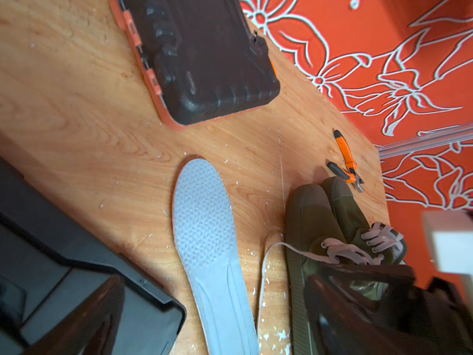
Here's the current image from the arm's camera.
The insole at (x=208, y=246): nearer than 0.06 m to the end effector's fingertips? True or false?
false

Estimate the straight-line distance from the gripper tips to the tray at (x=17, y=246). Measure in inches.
5.1 in

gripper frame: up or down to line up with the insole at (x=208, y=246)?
down

